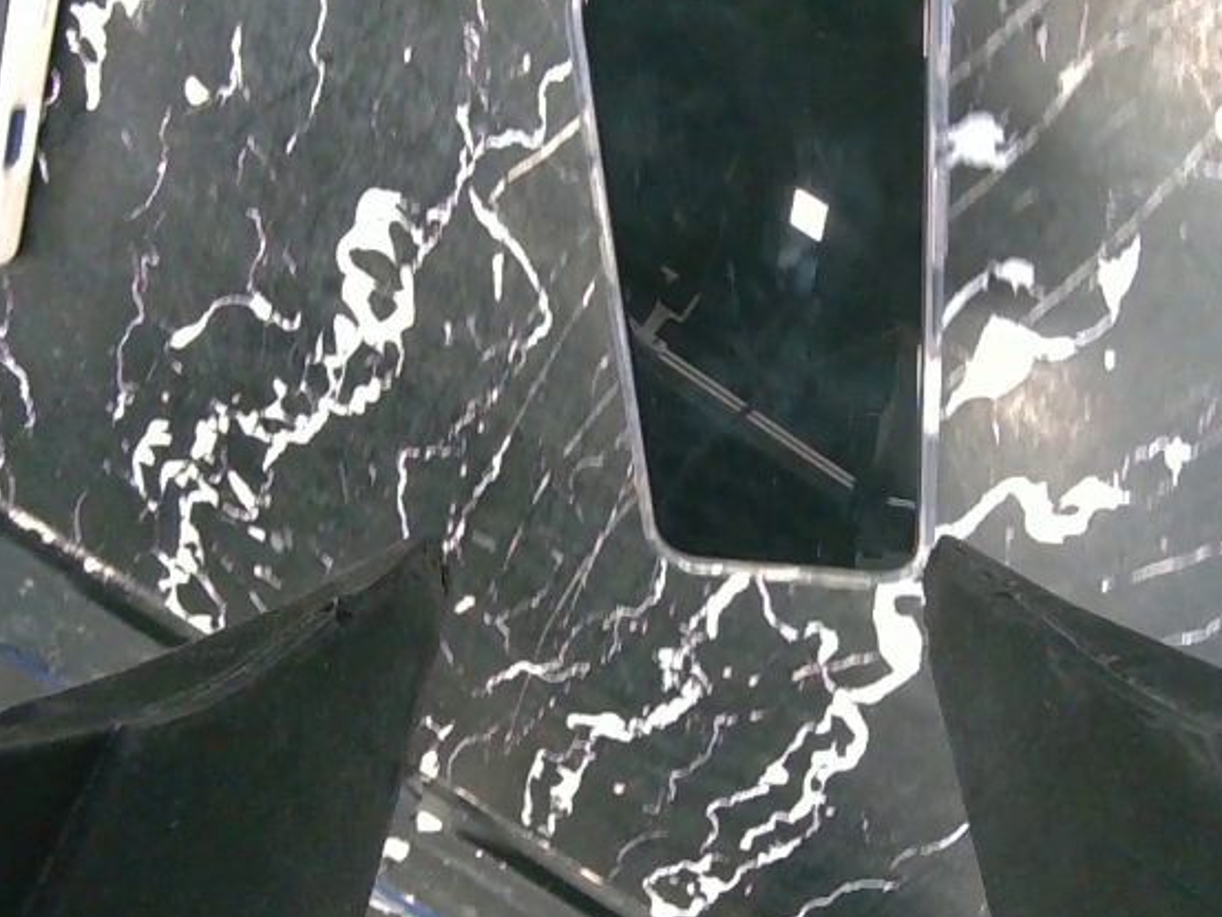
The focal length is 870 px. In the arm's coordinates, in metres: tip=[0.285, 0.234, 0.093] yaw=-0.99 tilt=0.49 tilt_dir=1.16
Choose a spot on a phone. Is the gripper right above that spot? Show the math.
Phone: at (763, 58)
Going straight down, the gripper lands at: (759, 405)
Gap right in the image ≈ -0.001 m
Gap up in the image ≈ 0.076 m
Image right, in the arm's axes = (cos(yaw), sin(yaw)) = (cos(-0.99), sin(-0.99)) = (0.549, -0.836)
Image up, in the arm's axes = (-sin(yaw), cos(yaw)) = (0.836, 0.549)
Move = gap right × image right + gap up × image up = -0.001 × (0.549, -0.836) + 0.076 × (0.836, 0.549) = (0.063, 0.043) m
Goal = tip + move = (0.285, 0.234) + (0.063, 0.043) = (0.348, 0.277) m
Length of the move = √(0.063² + 0.043²) = 0.076 m
Lined up (within 0.02 m)? 0.076 ≥ 0.02, so no
